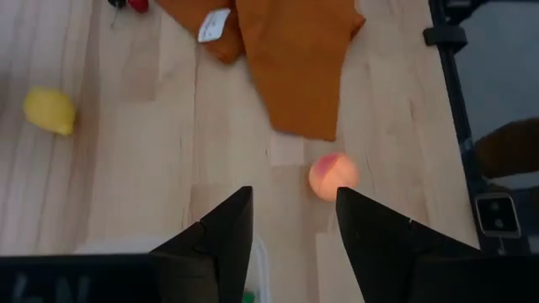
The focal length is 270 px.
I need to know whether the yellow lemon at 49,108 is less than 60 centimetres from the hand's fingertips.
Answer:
Yes.
